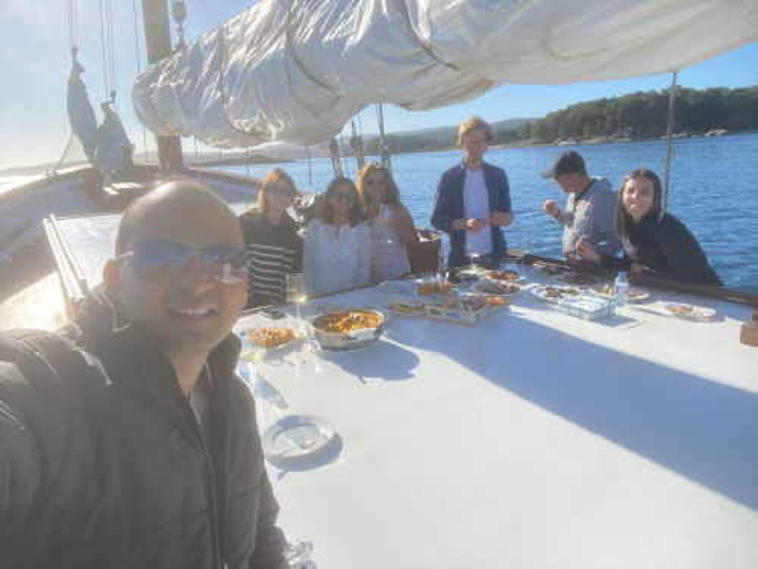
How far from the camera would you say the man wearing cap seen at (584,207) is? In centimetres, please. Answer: about 383.4 cm
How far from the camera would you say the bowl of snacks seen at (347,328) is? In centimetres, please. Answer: about 246.7 cm
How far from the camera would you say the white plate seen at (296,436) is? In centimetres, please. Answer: about 177.2 cm
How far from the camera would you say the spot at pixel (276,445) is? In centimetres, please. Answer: about 174.5 cm
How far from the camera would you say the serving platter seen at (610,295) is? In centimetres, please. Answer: about 292.6 cm
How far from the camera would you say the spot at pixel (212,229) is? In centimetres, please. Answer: about 132.6 cm
